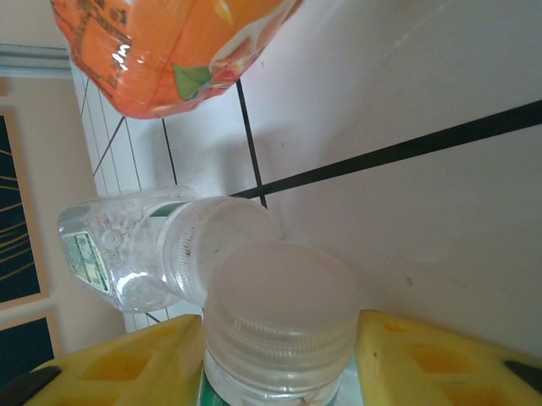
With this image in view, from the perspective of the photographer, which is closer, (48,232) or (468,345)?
(468,345)

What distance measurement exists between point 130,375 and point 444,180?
0.261 feet

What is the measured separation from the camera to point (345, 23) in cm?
8.6

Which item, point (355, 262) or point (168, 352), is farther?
point (355, 262)

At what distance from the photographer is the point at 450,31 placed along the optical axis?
0.216 ft

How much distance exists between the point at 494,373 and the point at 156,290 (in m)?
0.129

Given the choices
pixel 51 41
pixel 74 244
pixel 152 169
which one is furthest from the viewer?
pixel 51 41

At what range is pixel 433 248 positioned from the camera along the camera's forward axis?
3.05 inches

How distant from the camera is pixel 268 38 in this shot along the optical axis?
9.7 cm

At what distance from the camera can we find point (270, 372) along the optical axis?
75 millimetres

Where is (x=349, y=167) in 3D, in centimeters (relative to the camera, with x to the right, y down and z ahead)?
(2.2, -1.1, 9.4)

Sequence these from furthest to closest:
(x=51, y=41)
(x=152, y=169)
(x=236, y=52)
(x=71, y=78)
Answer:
1. (x=71, y=78)
2. (x=51, y=41)
3. (x=152, y=169)
4. (x=236, y=52)

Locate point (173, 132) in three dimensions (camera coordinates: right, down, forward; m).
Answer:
(-0.060, -0.046, 0.205)

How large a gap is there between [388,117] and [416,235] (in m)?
0.030

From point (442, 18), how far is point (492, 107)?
0.069 feet

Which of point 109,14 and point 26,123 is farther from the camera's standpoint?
point 26,123

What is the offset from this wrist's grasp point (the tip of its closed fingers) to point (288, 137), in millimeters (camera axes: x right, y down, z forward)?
(4, -58, 21)

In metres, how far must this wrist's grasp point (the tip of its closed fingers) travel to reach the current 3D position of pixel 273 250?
0.022

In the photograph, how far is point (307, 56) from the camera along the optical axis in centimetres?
10.0

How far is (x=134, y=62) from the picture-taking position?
0.086 m

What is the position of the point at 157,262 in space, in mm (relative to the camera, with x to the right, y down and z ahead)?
(-44, 22, 130)

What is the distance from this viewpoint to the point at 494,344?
7.0 cm

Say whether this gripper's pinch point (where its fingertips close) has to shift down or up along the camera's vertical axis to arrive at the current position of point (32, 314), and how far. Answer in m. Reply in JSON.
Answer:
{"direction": "down", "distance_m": 0.145}

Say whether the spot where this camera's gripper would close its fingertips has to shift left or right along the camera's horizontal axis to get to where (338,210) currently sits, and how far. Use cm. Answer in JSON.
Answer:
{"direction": "right", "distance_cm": 1.8}

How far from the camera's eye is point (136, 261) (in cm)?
14.3

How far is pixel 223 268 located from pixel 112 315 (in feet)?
1.999

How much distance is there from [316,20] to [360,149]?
0.039 meters
